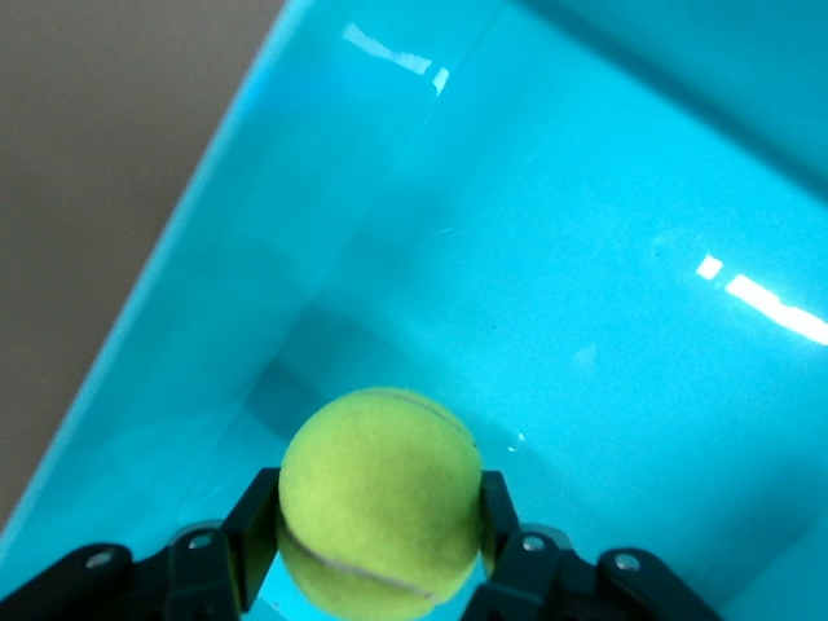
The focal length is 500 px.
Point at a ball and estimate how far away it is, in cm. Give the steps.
Pixel: (381, 498)
Edges: (278, 504), (479, 504)
Size in the image = 479 − 278 = 201 px
Physical size ≈ 5.5 cm
Distance = focal length × physical size ÷ size in the image = 500 × 5.5 ÷ 201 = 13.7 cm
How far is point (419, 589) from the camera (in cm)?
12.5
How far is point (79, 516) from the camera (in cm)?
21.1
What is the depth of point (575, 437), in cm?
22.0
